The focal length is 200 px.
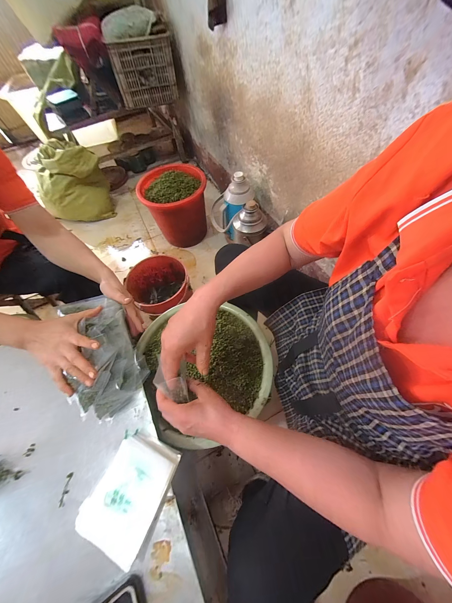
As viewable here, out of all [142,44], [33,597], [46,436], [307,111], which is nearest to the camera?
[33,597]

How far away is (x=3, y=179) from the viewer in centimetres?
52.3

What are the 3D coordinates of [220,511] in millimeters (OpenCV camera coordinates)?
(-17, 633, 619)

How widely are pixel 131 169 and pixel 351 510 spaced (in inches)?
101.48

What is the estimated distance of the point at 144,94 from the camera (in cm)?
131.3

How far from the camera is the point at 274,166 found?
880 mm

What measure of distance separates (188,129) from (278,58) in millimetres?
1250

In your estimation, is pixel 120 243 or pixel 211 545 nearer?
pixel 211 545

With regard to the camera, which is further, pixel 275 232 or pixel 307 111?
pixel 307 111

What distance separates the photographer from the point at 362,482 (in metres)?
0.26

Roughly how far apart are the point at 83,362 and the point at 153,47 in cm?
174.1

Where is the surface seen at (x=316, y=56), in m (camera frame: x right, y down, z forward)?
(0.236, -0.641, 0.535)

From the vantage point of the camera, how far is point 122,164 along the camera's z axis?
1963 mm

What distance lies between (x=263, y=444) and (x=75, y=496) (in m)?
0.38

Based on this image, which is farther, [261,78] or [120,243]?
[120,243]

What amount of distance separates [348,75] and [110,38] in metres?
1.40

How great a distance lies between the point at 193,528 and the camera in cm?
60.5

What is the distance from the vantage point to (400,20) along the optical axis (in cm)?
37.9

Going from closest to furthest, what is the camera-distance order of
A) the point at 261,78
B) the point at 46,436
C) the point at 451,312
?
the point at 451,312
the point at 46,436
the point at 261,78

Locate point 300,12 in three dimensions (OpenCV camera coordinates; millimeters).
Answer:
(190, -738, 521)

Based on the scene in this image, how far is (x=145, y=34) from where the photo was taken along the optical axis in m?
1.12

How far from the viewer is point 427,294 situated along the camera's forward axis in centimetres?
17.7

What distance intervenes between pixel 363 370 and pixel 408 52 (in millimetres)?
598
